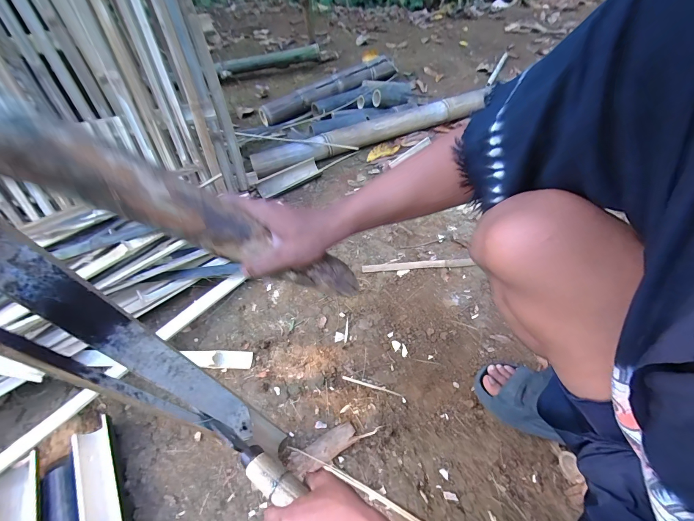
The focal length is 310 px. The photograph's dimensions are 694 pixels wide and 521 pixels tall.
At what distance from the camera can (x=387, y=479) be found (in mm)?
543

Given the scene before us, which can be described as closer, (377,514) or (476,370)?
(377,514)

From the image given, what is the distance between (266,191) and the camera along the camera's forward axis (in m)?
1.105

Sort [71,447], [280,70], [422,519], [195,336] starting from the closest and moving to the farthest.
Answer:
[422,519] → [71,447] → [195,336] → [280,70]

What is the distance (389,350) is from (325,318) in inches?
6.44

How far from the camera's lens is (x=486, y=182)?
359 mm

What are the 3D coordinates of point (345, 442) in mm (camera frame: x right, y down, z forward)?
(-3, 337, 572)

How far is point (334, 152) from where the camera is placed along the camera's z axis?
1.217m

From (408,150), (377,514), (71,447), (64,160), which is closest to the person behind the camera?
(64,160)

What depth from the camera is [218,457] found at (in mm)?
576

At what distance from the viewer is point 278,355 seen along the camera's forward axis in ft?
2.281

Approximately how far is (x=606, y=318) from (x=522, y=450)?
16.44 inches

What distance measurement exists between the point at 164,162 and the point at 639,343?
1.063 metres

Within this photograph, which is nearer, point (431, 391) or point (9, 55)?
point (431, 391)

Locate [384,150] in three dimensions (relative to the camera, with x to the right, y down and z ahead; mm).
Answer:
(146, -432, 1233)

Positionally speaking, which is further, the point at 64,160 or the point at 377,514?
the point at 377,514

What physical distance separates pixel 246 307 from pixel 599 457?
706mm

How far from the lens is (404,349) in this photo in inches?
26.90

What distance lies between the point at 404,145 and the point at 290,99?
572 mm

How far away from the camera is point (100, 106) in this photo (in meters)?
0.860

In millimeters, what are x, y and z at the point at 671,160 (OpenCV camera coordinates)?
(210, -64, 204)

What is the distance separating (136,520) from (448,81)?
6.188 feet

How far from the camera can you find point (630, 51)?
0.675 ft
